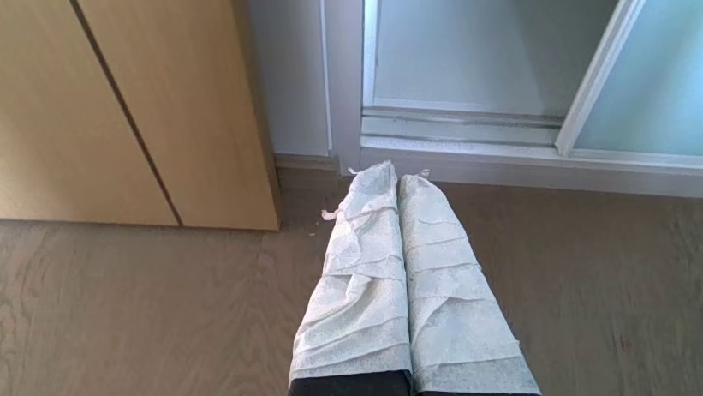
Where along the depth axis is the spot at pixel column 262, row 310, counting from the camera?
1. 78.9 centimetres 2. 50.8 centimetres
1.
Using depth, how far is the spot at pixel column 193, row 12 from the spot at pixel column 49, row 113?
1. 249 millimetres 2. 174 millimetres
1.
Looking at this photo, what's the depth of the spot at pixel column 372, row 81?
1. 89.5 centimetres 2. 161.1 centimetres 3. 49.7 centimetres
1.
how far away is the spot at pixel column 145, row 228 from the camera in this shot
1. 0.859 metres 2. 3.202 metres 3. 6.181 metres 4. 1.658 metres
1.
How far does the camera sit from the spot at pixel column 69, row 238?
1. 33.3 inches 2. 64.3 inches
1.
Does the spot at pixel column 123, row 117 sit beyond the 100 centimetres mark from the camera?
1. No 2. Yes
1.
